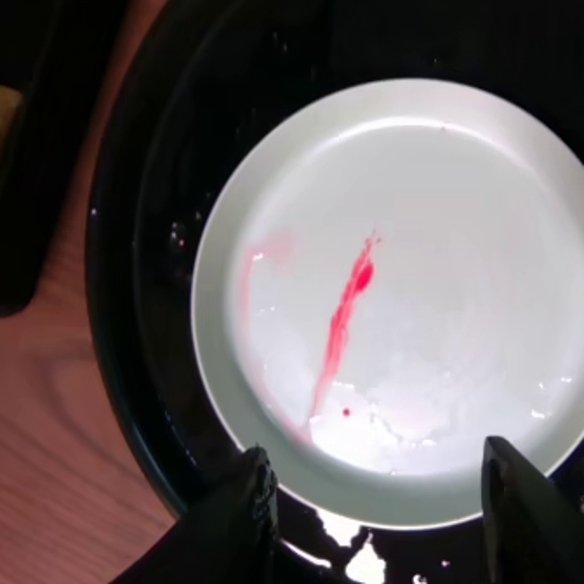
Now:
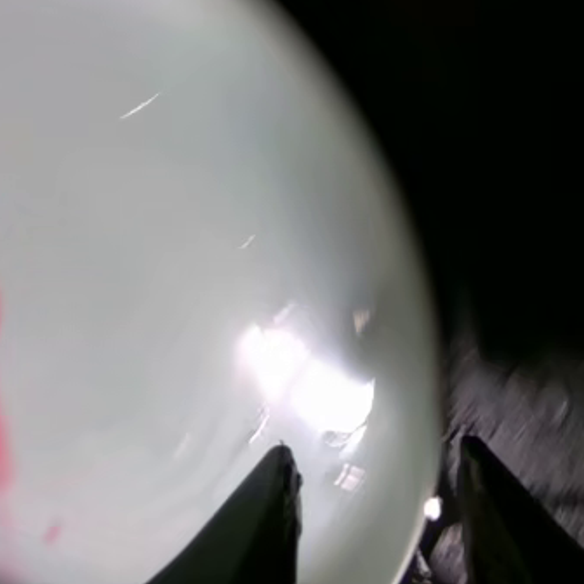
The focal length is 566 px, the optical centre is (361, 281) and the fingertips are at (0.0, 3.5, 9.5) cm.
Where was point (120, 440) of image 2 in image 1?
[412, 362]
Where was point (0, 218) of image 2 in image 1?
[394, 233]
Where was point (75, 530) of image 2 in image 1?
[358, 414]
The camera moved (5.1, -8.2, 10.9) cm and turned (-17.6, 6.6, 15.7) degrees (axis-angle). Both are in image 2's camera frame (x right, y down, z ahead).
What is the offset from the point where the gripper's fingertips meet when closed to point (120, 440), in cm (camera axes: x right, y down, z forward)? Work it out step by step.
Match in image 1: (412, 362)
Lens distortion: small
Without the rotation = (412, 362) rotated by (17.6, -6.6, -15.7) degrees = (343, 181)
Disparity in y = 181 - 440 = -259 px
Pixels from centre = 181 - 281 = -100 px
Depth = (focal length · move down - pixels from centre · move ahead) / disparity = (566 · (-8.2) - (-100) · 10.9) / (-259) = (-4641.2 - (-1090)) / (-259) = -3551.2 / (-259) = 13.7 cm
Right of the camera = (x - centre x) · depth / focal length = (120 - 361) · 13.7 / 566 = -5.8 cm
Down from the camera = (y - centre y) · depth / focal length = (440 - 281) · 13.7 / 566 = 3.8 cm
Offset = (right, down, depth) - fingertips = (-5.8, 3.8, 13.7) - (0.0, 3.5, 9.5) = (-5.8, 0.3, 4.2) cm
Between the fingers? no
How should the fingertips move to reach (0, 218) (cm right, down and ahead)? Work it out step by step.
Match in image 1: (394, 233)
Lens distortion: small
Without the rotation = (394, 233) rotated by (17.6, -6.6, -15.7) degrees = (288, 50)
Disparity in x = 288 - 0 = 288 px
Pixels from centre = 288 - 361 = -73 px
Depth = (focal length · move right - pixels from centre · move ahead) / disparity = (566 · 5.1 - (-73) · 10.9) / 288 = (2886.6 - (-795.7)) / 288 = 3682.3 / 288 = 12.8 cm
Right of the camera = (x - centre x) · depth / focal length = (0 - 361) · 12.8 / 566 = -8.2 cm
Down from the camera = (y - centre y) · depth / focal length = (218 - 281) · 12.8 / 566 = -1.4 cm
Offset = (right, down, depth) - fingertips = (-8.2, -1.4, 12.8) - (0.0, 3.5, 9.5) = (-8.2, -4.9, 3.3) cm
Between the fingers? no
